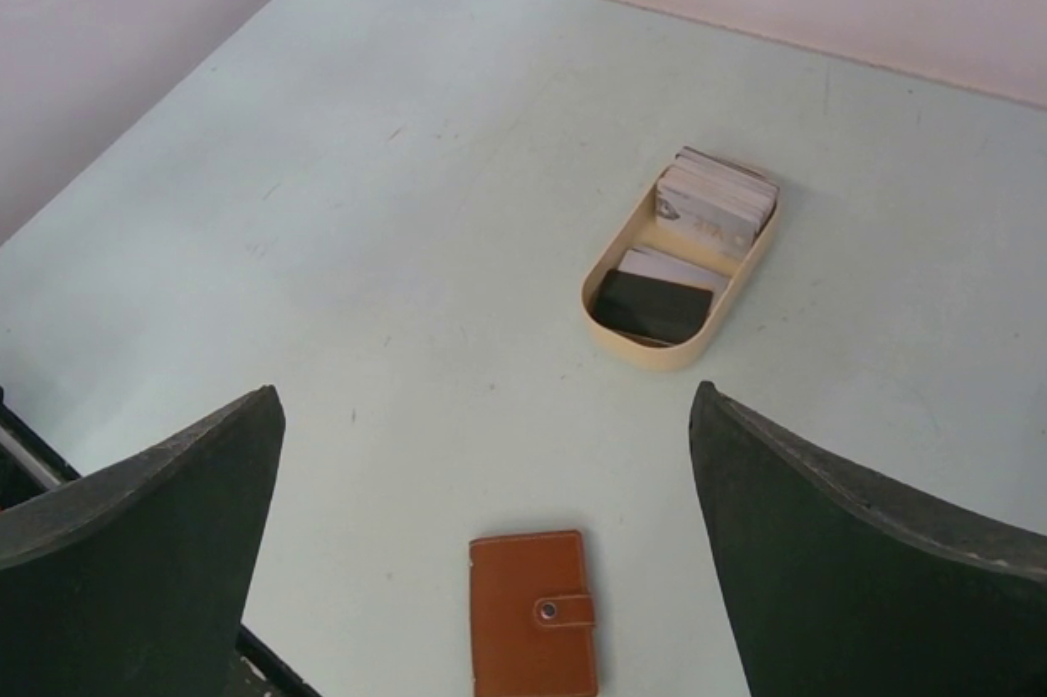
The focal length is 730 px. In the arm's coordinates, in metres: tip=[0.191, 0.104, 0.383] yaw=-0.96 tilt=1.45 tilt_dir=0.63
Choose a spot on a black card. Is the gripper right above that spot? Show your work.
Black card: at (651, 308)
Where the gripper would land: (605, 653)
Offset right in the picture ≈ 0.057 m
Offset up in the picture ≈ 0.244 m
Picture right, in the arm's axes = (cos(yaw), sin(yaw)) = (cos(-0.96), sin(-0.96)) = (0.574, -0.819)
Picture up, in the arm's axes = (-sin(yaw), cos(yaw)) = (0.819, 0.574)
Move = offset right × picture right + offset up × picture up = 0.057 × (0.574, -0.819) + 0.244 × (0.819, 0.574) = (0.233, 0.093) m
Target = tip + move = (0.191, 0.104) + (0.233, 0.093) = (0.424, 0.197) m
Distance to move = √(0.233² + 0.093²) = 0.251 m
Lined up (within 0.02 m)? 0.251 ≥ 0.02, so no
